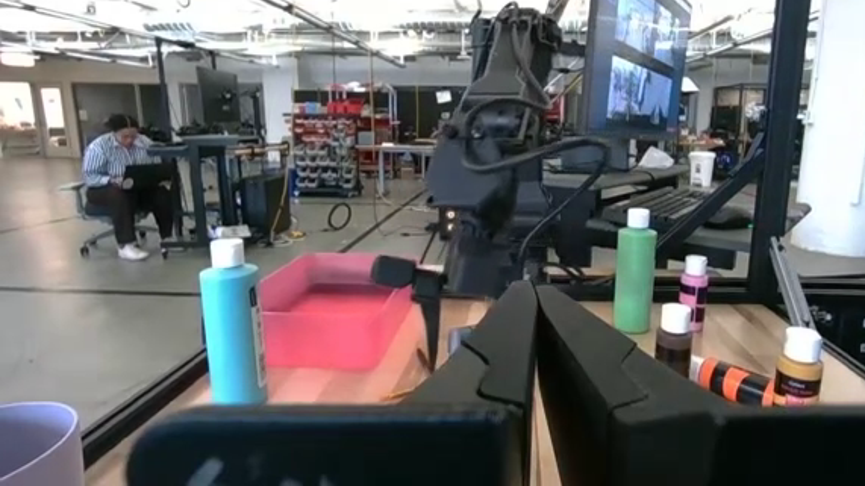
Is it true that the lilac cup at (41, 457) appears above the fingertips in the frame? No.
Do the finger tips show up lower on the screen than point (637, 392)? No.
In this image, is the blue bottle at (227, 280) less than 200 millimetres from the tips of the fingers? No.
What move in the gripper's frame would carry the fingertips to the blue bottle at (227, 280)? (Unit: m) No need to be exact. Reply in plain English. In the end effector's own frame, reaching the blue bottle at (227, 280) takes a move of 0.23 metres to the left, 0.14 metres down and 0.27 metres forward.
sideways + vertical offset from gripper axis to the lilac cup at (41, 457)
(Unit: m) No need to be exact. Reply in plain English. Aligning the claw with the lilac cup at (41, 457) in the gripper frame takes 0.21 metres to the left and 0.12 metres down.
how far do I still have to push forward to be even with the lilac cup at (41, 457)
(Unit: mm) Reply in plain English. Counting only the direction the gripper points, the lilac cup at (41, 457) is ahead of the jaw tips by 67 millimetres.
